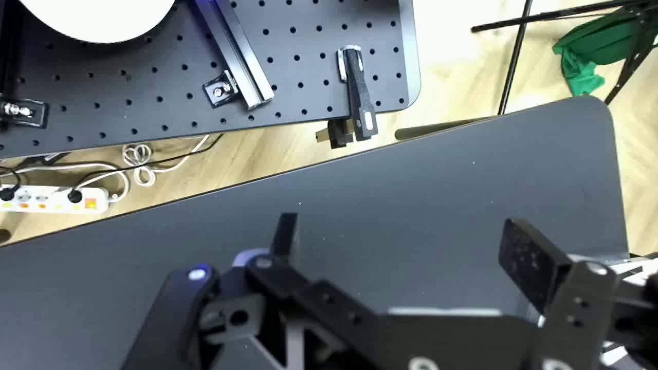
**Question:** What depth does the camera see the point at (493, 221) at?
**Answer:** 56.5 centimetres.

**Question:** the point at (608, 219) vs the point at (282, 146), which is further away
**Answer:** The point at (282, 146).

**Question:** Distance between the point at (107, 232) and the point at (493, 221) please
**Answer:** 52.1 centimetres.

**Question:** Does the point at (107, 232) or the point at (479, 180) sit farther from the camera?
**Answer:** The point at (479, 180).

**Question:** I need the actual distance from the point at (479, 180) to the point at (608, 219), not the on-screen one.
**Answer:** 25.0 centimetres.

